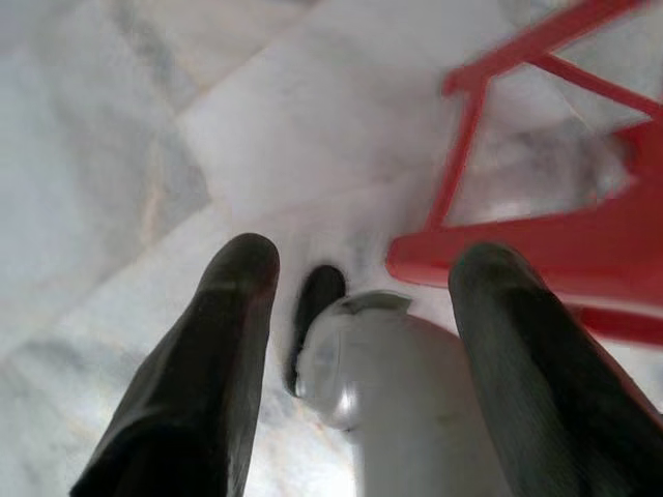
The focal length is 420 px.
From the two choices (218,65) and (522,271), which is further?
(218,65)

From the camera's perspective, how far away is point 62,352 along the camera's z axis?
60.3cm

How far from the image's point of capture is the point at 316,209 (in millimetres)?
633

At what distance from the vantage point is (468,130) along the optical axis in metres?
0.55

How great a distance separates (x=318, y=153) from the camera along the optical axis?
0.63 m

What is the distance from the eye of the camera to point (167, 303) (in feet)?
2.02

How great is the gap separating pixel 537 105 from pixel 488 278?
27.55 inches

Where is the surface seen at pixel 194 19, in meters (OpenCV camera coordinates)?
(-0.202, -0.330, 0.612)

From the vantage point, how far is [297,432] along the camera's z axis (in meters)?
0.63

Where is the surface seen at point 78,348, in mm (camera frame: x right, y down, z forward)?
(-367, 149, 605)

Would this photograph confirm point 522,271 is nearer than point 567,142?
Yes

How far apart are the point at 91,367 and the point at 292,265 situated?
0.33m

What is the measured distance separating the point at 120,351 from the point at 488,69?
64.2cm

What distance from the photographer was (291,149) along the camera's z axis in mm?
629

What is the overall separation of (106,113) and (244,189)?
22.3 centimetres

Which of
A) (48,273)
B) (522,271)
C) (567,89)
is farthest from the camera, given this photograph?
(567,89)

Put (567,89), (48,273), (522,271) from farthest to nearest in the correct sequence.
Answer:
(567,89) → (48,273) → (522,271)

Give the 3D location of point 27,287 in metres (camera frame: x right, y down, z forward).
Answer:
(-0.433, 0.059, 0.595)

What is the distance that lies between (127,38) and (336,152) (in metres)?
0.34

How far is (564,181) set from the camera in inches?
26.91

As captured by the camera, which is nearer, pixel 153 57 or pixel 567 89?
pixel 153 57

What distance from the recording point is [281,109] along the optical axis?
62.7 cm

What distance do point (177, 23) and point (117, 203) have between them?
276 millimetres
